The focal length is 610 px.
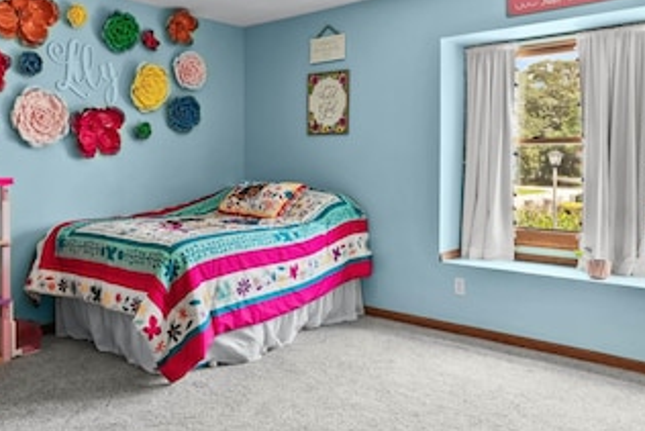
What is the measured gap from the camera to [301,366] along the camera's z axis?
3545 millimetres

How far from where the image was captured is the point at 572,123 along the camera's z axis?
161 inches

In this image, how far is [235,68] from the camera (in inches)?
208

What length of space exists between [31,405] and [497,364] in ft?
8.24

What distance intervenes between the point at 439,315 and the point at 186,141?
2361 mm

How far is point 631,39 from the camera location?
368 cm

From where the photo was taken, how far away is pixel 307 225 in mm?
4161

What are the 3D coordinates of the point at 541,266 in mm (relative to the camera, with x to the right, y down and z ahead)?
(1389, 314, 4126)

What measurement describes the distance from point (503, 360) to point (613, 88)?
5.65 feet

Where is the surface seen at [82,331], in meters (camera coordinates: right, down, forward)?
(-1.57, 0.75, 3.91)

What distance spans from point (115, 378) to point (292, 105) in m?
2.68

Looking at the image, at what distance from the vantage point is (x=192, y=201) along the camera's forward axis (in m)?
4.95

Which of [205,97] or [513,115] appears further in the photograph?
[205,97]

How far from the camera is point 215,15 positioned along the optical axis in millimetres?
4869

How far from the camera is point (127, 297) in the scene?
3297 mm

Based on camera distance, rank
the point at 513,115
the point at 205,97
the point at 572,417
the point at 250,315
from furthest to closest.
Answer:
1. the point at 205,97
2. the point at 513,115
3. the point at 250,315
4. the point at 572,417

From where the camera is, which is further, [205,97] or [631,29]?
[205,97]

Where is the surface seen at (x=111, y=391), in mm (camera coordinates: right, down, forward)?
(-1082, 886, 3084)

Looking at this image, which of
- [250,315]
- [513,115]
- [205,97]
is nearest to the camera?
[250,315]

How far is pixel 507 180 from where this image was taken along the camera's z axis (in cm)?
427

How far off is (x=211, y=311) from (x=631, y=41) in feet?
9.39

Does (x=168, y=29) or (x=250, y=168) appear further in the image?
(x=250, y=168)

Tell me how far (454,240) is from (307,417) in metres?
2.01
